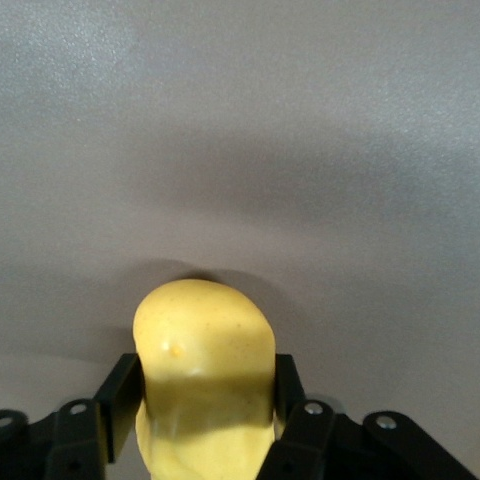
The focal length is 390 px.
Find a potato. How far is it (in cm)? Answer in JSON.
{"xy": [198, 340], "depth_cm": 13.1}
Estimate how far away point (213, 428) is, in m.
0.133
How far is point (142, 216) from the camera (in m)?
0.144
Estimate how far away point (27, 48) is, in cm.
12.6
